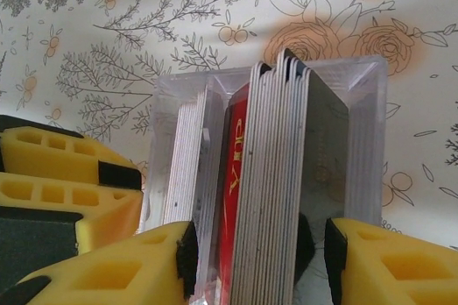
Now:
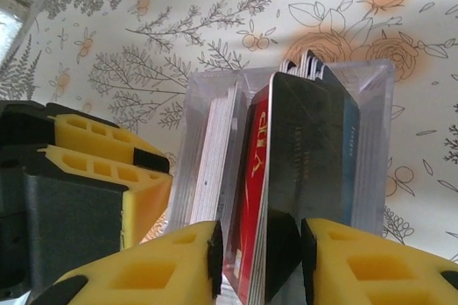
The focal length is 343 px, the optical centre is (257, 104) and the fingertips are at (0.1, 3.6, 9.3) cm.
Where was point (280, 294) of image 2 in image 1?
out of view
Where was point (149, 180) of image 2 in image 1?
[112, 201]
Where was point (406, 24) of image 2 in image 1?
[400, 8]
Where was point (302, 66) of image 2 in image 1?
[279, 69]
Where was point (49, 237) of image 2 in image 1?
out of view
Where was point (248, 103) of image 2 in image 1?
[224, 106]
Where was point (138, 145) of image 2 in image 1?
[104, 157]
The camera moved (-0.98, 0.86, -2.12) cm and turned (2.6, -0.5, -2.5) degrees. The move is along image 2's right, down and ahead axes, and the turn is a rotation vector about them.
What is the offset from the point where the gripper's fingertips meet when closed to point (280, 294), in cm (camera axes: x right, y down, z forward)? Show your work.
Match in image 1: out of view, so can't triangulate
Estimated depth ~ 9.2 cm
Right of the camera = (x - centre x) * depth / focal length = (280 - 257) * 9.2 / 343 = 0.6 cm
Down from the camera = (y - centre y) * depth / focal length = (294 - 104) * 9.2 / 343 = 5.1 cm
From the fingertips = (right, down, depth) - fingertips = (0.6, 5.1, 9.2) - (0.1, 3.6, 9.3) = (0.5, 1.5, -0.1) cm
Between the fingers? maybe
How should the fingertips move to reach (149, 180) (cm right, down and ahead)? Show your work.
Match in image 1: (112, 201)
Lens distortion: small
With the camera's turn undone = (112, 201) rotated by (-2.6, 0.5, 2.5) degrees = (109, 211)
Shift in x = 109 - 149 = -40 px
Pixels from centre = 109 - 257 = -148 px
Depth = (focal length * move right - pixels from centre * move ahead) / shift = (343 * (-0.98) - (-148) * (-2.12)) / (-40) = (-336.14 - 313.76) / (-40) = -649.9 / (-40) = 16.2 cm
Right of the camera = (x - centre x) * depth / focal length = (149 - 257) * 16.2 / 343 = -5.1 cm
Down from the camera = (y - centre y) * depth / focal length = (180 - 104) * 16.2 / 343 = 3.6 cm
From the fingertips = (right, down, depth) - fingertips = (-5.1, 3.6, 16.2) - (0.1, 3.6, 9.3) = (-5.2, 0.0, 6.9) cm
Between the fingers? no
